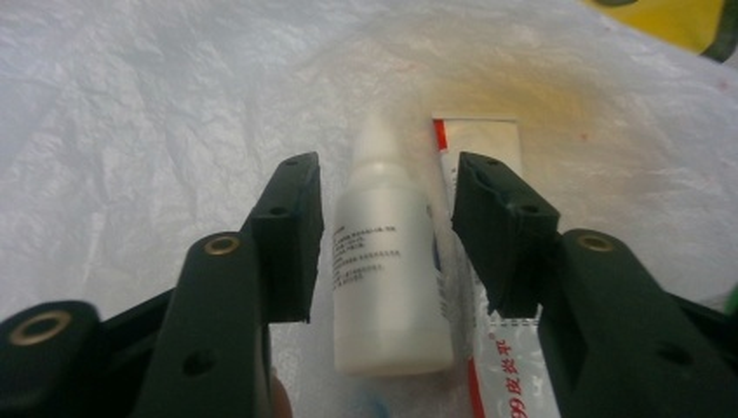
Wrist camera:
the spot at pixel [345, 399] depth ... 11.0 cm
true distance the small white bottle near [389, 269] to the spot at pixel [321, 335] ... 4.8 cm
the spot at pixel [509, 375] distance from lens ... 9.6 cm
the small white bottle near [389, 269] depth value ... 8.3 cm
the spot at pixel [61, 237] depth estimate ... 13.3 cm
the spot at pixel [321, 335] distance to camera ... 11.8 cm
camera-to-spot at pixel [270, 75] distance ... 16.8 cm
